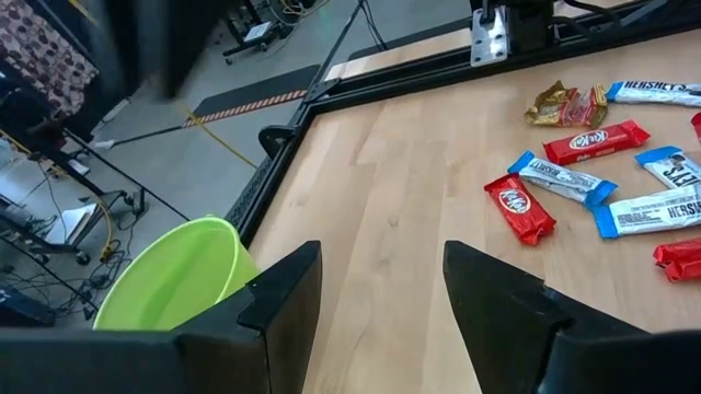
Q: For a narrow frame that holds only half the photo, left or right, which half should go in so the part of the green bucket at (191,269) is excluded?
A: right
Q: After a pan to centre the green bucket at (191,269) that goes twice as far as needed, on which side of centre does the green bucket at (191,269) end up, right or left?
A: right
